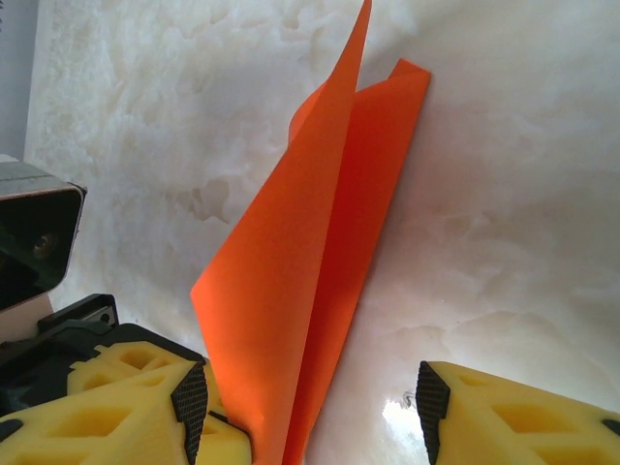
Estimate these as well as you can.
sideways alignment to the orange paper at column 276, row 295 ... left by 1.0 cm
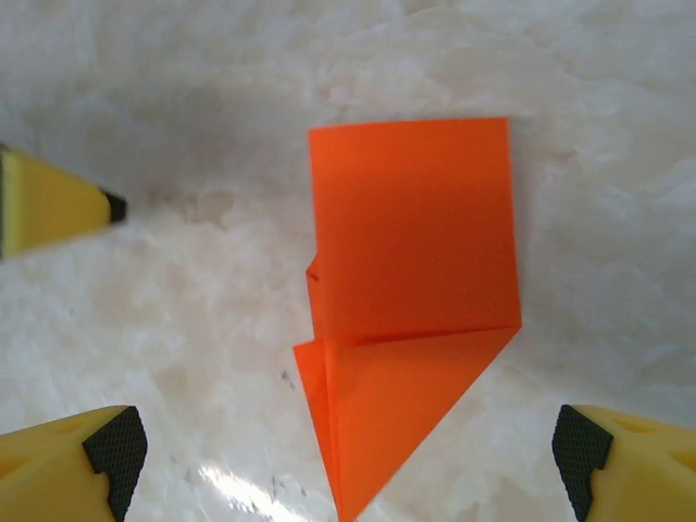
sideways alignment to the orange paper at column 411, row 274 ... right by 3.0 cm
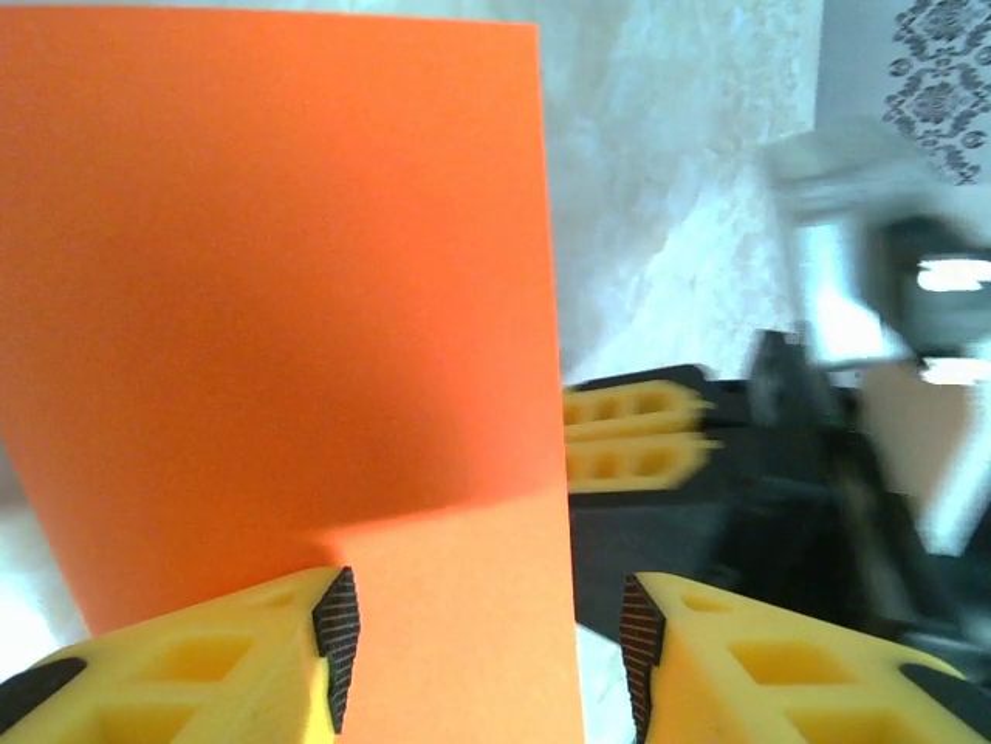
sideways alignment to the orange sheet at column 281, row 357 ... left by 3.0 cm
